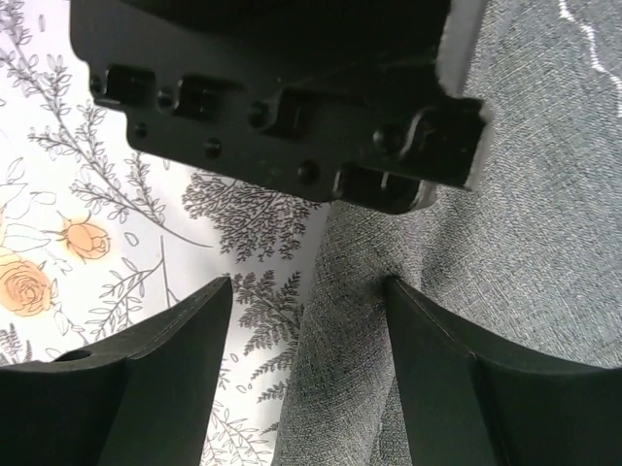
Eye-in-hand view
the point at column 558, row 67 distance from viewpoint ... 14.9 centimetres
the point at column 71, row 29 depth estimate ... 7.5 centimetres
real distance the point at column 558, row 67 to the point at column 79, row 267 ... 21.9 centimetres
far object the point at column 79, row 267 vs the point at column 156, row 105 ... The point at column 79, row 267
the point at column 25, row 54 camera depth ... 15.1 centimetres
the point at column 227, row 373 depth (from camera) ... 18.1 centimetres
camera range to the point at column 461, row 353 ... 7.7 centimetres
